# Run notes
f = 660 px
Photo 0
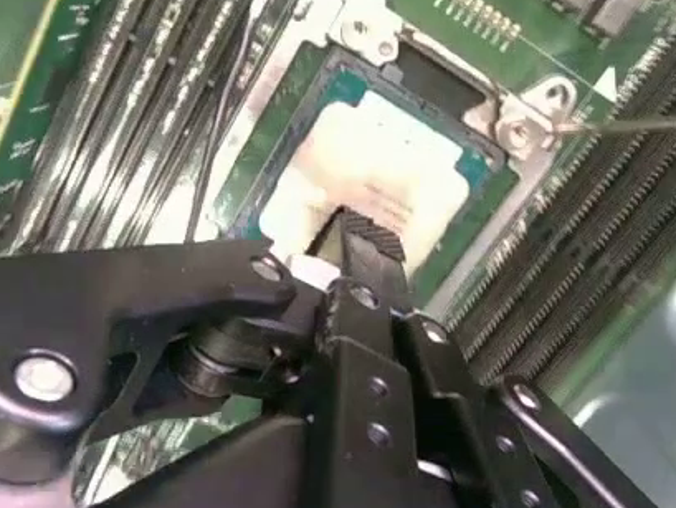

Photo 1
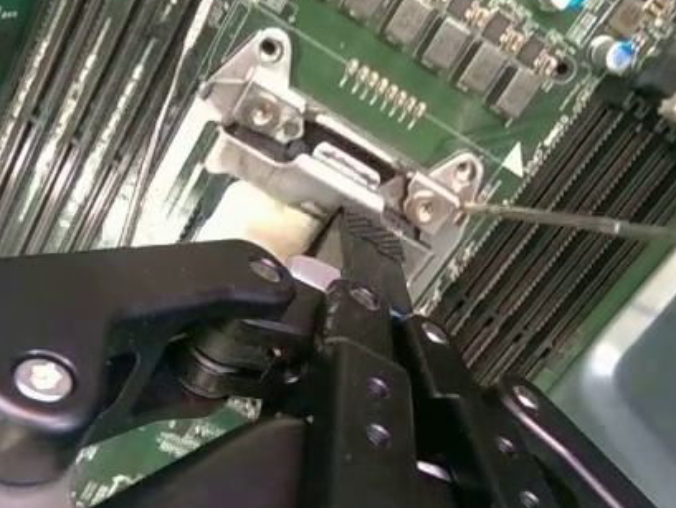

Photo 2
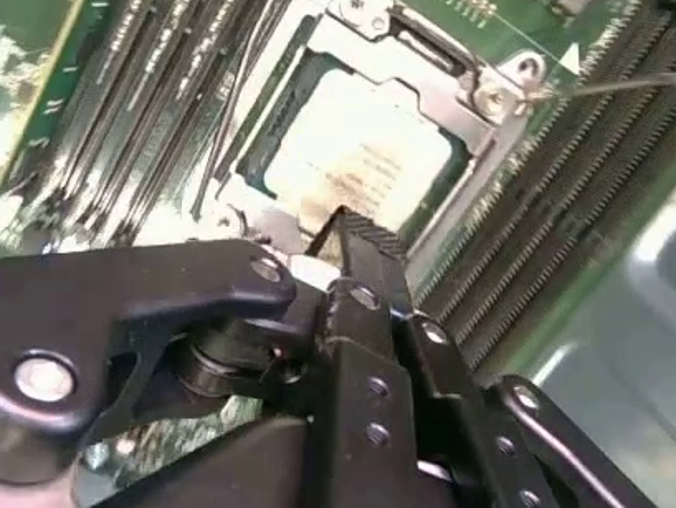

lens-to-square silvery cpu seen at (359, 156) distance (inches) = 7
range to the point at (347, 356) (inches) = 4
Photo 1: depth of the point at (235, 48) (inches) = 6
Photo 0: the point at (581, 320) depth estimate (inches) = 8
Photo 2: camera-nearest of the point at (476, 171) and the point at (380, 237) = point at (380, 237)
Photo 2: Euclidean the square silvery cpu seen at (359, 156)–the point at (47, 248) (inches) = 4
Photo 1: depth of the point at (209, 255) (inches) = 4
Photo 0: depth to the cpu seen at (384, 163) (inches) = 6
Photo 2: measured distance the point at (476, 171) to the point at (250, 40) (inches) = 3
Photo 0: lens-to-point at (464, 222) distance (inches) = 7
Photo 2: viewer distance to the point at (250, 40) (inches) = 7
